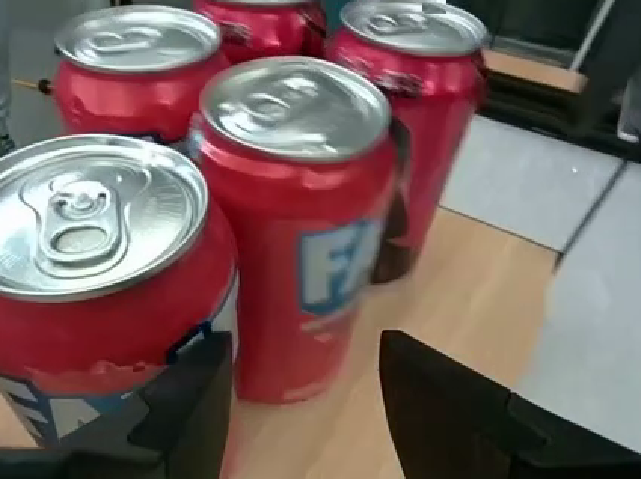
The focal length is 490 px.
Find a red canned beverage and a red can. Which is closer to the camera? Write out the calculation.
Red canned beverage: pixel (291, 148), depth ≈ 12.1 cm
Red can: pixel (272, 20), depth ≈ 19.4 cm
Comparison: 12.1 < 19.4
Answer: red canned beverage
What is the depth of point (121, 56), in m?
0.157
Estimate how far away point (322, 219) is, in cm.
12.6
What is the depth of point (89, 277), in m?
0.092
